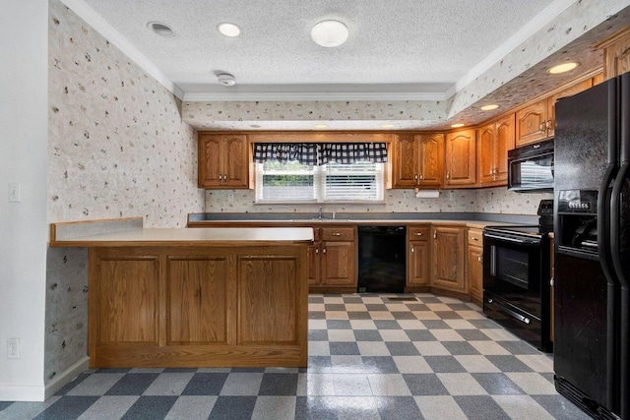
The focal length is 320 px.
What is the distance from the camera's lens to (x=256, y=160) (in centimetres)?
456

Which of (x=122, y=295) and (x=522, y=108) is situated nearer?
(x=122, y=295)

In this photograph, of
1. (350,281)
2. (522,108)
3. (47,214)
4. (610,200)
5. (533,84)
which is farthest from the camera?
(350,281)

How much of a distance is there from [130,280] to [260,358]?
1.05m

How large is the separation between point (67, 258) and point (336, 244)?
9.20ft

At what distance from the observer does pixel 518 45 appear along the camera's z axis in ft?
8.55

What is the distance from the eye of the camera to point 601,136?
5.38 ft

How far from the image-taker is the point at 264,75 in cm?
342

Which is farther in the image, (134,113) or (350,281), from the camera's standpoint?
(350,281)

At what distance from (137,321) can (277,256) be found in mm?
1069

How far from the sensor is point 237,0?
2.16 metres

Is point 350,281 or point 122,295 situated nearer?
point 122,295

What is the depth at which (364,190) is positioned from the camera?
4.80m

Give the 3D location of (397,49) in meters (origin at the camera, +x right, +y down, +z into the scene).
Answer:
(0.73, -1.42, 2.82)

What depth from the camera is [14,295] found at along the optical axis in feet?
6.22

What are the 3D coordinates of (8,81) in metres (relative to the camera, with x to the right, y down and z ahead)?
(-1.80, -0.76, 1.88)

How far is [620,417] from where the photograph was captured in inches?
60.6

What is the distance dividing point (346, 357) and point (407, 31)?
2.57 m

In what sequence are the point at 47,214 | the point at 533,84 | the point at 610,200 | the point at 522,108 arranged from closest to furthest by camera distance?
the point at 610,200, the point at 47,214, the point at 533,84, the point at 522,108

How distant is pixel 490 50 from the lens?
2.86 m

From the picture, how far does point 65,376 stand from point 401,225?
3.56m

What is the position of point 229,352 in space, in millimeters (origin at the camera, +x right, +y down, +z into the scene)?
(-594, 996, 2229)

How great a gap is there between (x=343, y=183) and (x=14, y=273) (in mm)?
3730
